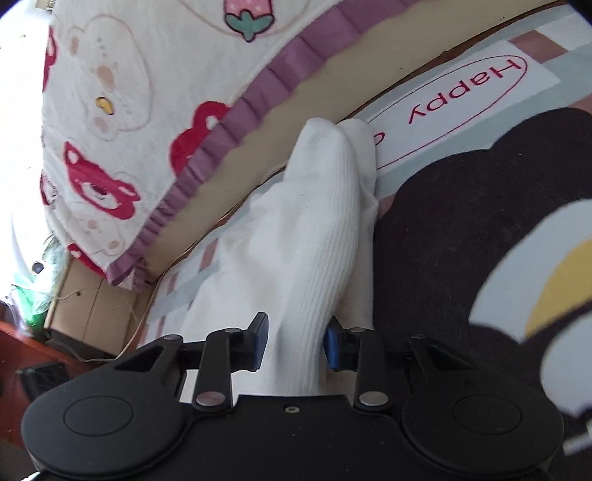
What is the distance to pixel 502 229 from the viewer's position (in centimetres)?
13.7

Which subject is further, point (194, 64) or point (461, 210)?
point (194, 64)

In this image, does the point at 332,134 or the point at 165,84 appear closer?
the point at 332,134

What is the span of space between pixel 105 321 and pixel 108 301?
0.263 ft

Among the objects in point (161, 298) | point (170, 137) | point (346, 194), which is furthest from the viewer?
point (161, 298)

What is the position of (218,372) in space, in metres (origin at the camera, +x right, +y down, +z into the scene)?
(-0.020, 0.031, 0.068)

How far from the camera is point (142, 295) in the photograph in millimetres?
955

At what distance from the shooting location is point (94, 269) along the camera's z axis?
0.78 meters

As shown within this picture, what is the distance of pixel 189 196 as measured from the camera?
0.52 metres

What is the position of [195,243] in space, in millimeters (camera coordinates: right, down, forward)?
(-247, -38, 668)

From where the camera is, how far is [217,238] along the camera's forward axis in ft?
1.78

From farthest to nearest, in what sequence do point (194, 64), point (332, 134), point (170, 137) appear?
point (170, 137), point (194, 64), point (332, 134)

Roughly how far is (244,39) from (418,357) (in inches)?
14.00

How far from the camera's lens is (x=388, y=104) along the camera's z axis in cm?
27.9

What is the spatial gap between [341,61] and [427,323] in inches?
11.94

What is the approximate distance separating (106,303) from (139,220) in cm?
50.0

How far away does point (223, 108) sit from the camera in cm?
34.3

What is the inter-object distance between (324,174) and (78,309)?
3.436ft

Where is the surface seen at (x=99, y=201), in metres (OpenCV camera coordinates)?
(-0.488, -0.144, 0.560)

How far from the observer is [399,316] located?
17.8cm

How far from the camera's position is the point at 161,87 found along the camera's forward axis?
309 millimetres

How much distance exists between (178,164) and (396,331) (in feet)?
1.45

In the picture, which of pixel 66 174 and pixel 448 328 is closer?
pixel 448 328
